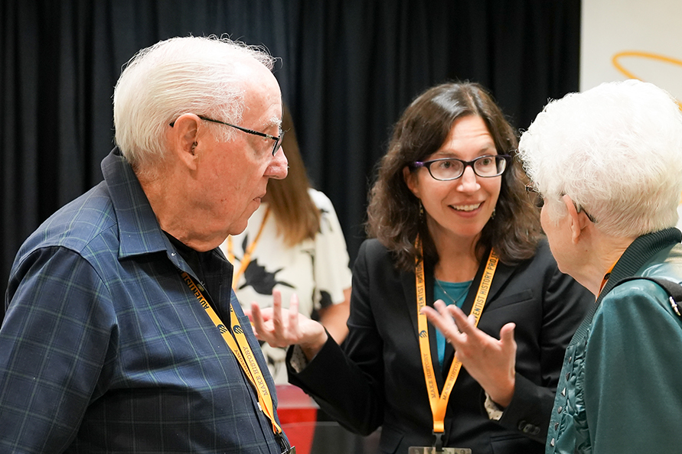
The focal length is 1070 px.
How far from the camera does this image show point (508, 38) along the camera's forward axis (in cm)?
516

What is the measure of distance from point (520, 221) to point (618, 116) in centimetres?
79

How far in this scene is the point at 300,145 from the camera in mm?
4989

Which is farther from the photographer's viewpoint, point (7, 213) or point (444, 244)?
point (7, 213)

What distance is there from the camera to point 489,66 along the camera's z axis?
520cm

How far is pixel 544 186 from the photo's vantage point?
5.05 ft

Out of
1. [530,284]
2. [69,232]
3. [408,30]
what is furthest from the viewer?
[408,30]

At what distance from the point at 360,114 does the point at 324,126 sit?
0.18m

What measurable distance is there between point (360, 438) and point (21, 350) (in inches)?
90.3

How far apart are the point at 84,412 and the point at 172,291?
0.22 metres

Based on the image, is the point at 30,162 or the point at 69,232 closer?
the point at 69,232

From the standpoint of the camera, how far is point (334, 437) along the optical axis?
11.3 ft

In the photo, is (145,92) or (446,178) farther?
(446,178)

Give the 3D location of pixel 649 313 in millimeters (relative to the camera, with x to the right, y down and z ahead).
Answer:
(367, 103, 1259)

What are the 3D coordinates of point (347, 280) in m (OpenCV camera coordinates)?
(0.03, 0.20, 3.97)

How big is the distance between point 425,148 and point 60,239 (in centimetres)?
100

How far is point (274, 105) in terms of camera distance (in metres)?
1.60

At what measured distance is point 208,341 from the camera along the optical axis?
1.48m

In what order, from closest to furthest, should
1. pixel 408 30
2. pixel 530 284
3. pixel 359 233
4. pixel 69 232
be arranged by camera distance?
1. pixel 69 232
2. pixel 530 284
3. pixel 359 233
4. pixel 408 30

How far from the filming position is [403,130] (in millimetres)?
2302

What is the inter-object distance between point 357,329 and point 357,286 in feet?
0.32

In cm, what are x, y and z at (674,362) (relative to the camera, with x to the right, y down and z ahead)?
(39, 16, 124)

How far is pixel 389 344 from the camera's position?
221 cm
